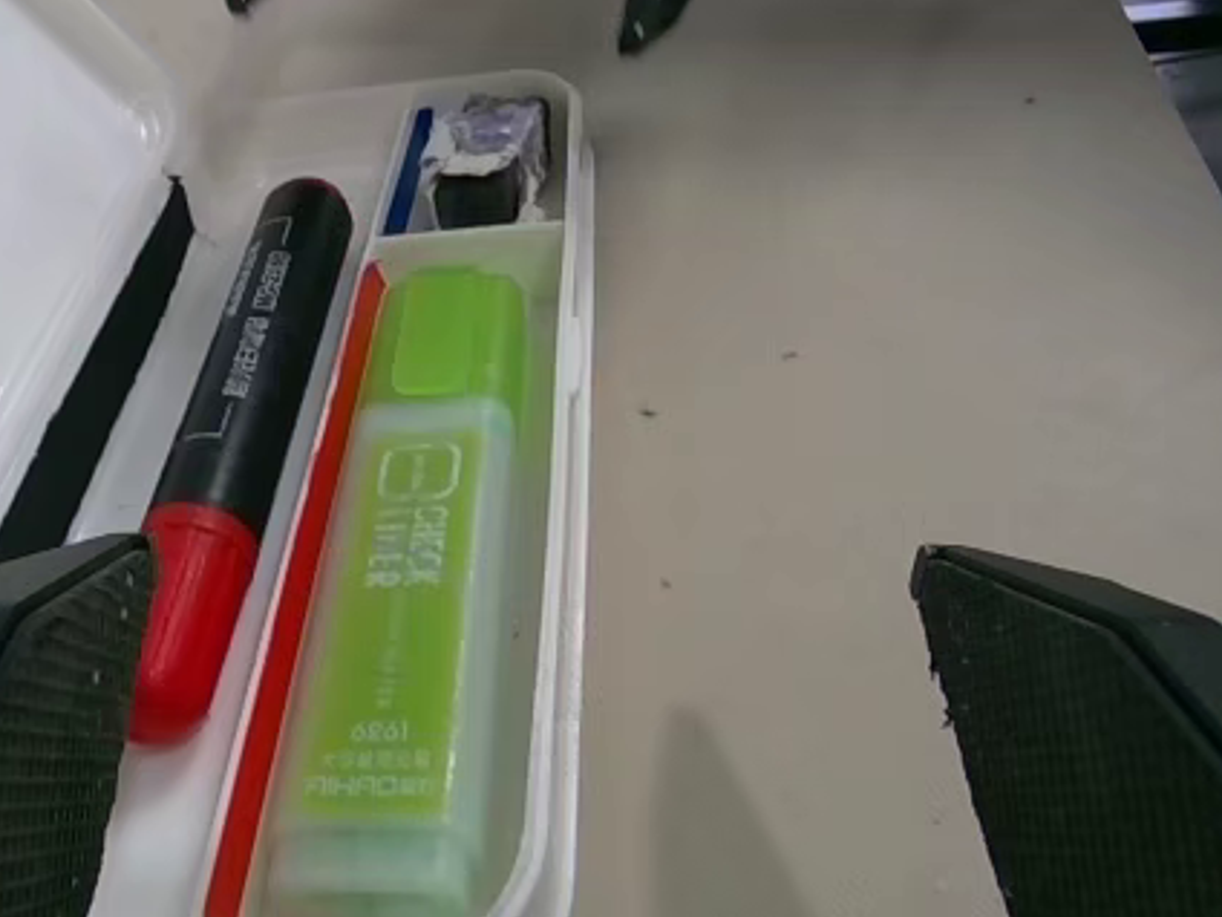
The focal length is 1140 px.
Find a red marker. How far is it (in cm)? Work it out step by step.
Pixel: (211, 503)
Endpoints: (175, 446), (278, 476)
Span in the image = sqrt((278 - 175)^2 + (476 - 446)^2) = 107 px
True span ≈ 1.6 cm
Depth = focal length * true span / span in the image = 1140 * 1.6 / 107 = 17.0 cm
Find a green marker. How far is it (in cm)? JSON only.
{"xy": [384, 791], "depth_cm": 12.8}
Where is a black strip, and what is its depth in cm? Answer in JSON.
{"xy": [50, 494], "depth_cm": 18.2}
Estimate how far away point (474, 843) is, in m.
0.126
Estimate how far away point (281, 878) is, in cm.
12.8
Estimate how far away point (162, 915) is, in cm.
13.7
